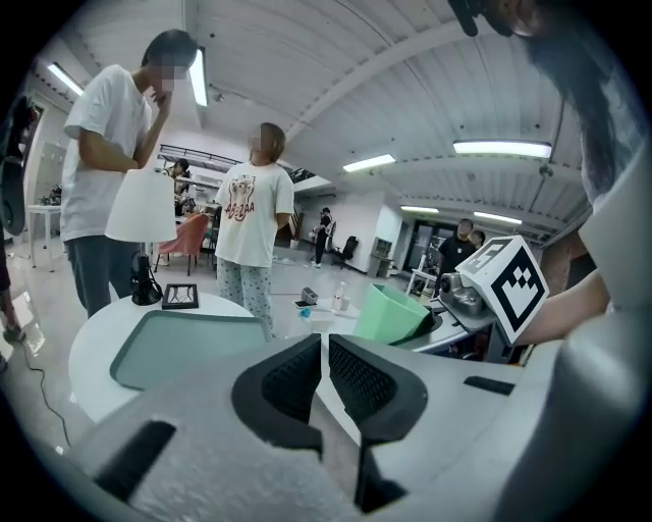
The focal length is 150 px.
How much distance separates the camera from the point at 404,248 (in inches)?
212.50

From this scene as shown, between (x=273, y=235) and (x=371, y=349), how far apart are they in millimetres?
922

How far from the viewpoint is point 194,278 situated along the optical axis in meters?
1.682

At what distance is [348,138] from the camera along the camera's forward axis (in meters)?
2.470

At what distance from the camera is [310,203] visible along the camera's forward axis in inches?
237.92

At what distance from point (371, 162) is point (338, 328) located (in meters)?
2.857

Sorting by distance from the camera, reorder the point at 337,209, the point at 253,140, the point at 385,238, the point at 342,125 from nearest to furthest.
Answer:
the point at 253,140 → the point at 342,125 → the point at 385,238 → the point at 337,209

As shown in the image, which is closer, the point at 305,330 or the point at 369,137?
the point at 305,330

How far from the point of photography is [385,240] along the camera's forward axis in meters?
4.920

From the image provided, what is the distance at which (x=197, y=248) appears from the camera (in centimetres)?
177.3

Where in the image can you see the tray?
(178, 345)

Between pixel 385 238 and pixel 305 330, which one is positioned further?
pixel 385 238

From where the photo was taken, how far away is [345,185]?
4.841 m

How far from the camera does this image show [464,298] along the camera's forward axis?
0.390ft

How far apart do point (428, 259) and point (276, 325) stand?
2825mm

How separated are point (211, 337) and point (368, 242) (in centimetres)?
485.5

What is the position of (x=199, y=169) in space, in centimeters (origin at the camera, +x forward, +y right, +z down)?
(252.1, -280.8, -199.7)

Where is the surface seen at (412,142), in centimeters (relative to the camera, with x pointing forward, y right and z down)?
(203.0, 144.4, -200.1)
